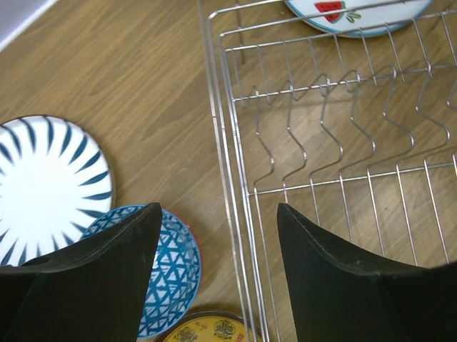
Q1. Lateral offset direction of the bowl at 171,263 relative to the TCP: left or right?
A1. left

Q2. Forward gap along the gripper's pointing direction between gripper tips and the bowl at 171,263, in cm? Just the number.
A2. 3.5

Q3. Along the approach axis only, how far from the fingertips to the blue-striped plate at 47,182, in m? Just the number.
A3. 0.127

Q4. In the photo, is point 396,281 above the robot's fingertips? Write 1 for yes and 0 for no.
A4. 0

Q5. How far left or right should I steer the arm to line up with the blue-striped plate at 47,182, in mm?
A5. left 216

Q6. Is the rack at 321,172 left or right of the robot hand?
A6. right

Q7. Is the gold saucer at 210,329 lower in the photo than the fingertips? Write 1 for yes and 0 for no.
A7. 1

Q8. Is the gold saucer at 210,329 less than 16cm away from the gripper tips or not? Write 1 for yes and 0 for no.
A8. 0

